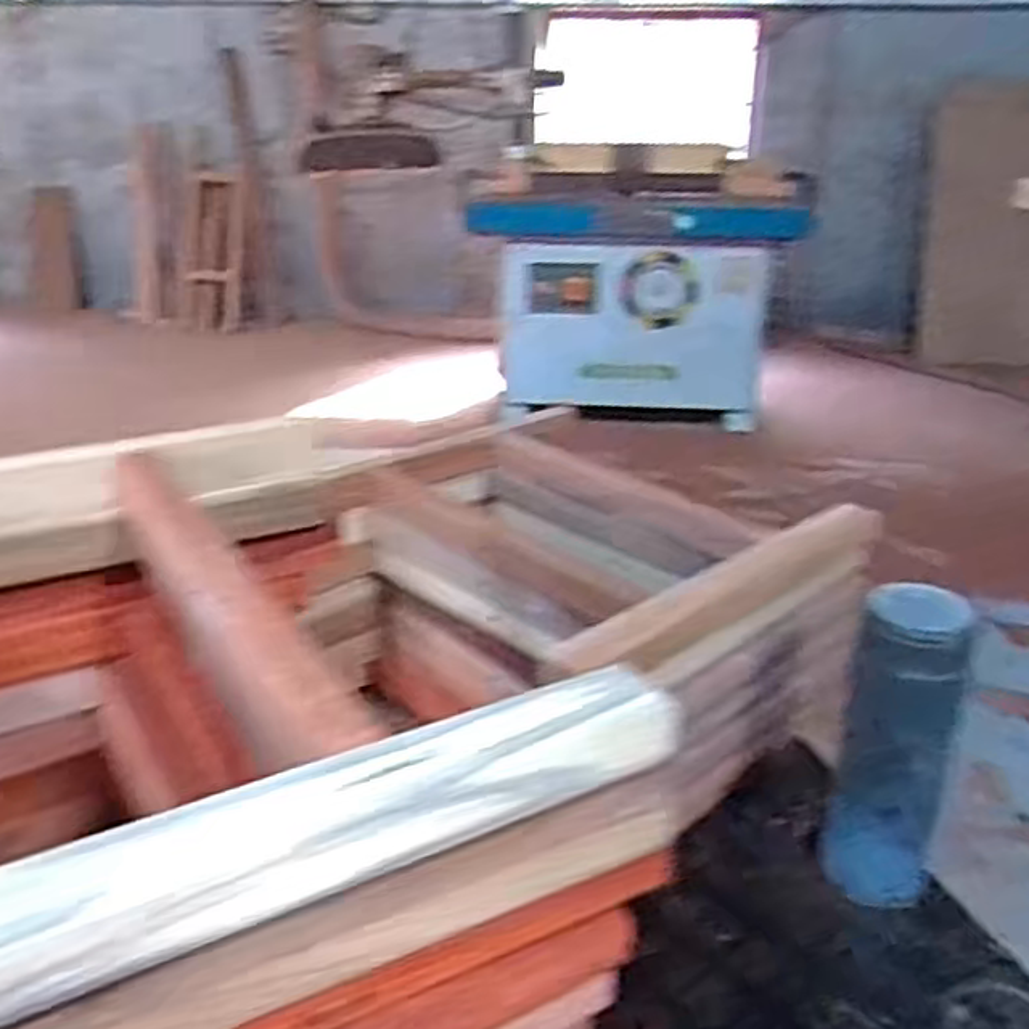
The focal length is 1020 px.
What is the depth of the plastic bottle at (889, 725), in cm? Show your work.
Endpoints: (927, 583), (862, 906)
Real size ≈ 21.5 cm
Apparent size = √((927 - 862)² + (906 - 583)²) = 329 px
Distance from the camera = focal length × real size / apparent size = 1020 × 21.5 / 329 = 66.7 cm
